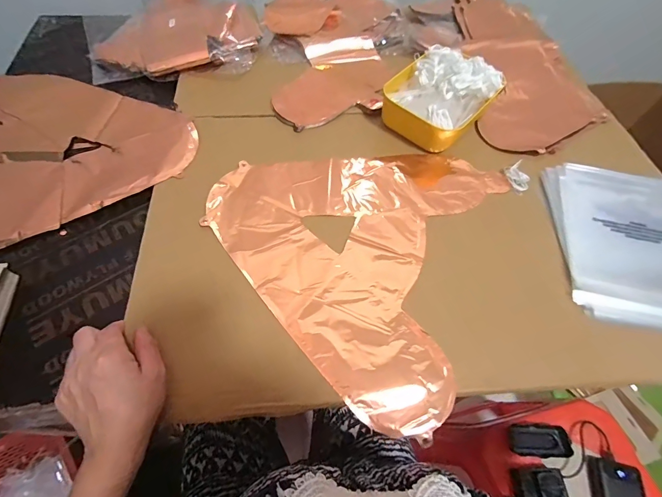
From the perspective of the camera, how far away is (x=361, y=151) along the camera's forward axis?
0.544 metres

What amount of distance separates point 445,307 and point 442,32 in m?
0.539

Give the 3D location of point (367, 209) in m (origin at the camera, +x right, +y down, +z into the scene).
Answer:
(0.049, -0.054, 0.479)

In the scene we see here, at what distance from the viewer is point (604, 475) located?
63.2 cm

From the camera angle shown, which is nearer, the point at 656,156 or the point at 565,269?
the point at 565,269

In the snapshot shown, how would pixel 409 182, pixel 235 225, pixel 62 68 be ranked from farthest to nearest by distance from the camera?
pixel 62 68 → pixel 409 182 → pixel 235 225

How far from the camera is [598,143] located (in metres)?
0.618

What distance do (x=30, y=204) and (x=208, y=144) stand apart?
25.5 centimetres

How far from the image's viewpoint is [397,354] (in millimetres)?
379

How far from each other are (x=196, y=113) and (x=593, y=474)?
91.9 cm

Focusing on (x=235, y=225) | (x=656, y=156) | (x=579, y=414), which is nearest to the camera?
(x=235, y=225)

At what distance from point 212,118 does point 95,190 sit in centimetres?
20.6

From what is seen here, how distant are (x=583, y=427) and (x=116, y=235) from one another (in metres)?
0.891

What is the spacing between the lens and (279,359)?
36.9 centimetres

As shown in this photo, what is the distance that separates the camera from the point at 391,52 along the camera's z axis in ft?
2.253

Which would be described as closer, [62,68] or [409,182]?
[409,182]

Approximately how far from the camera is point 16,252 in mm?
416

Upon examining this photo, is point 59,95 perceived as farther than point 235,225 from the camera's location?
Yes

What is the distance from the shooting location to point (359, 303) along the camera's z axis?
0.411 meters

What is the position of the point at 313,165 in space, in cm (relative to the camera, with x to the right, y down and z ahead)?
(-2.7, -12.7, 52.4)

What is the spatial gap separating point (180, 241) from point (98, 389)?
0.187 metres

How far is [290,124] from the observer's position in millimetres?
560

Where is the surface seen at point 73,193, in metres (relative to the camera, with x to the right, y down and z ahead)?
(-0.365, -0.078, 0.469)
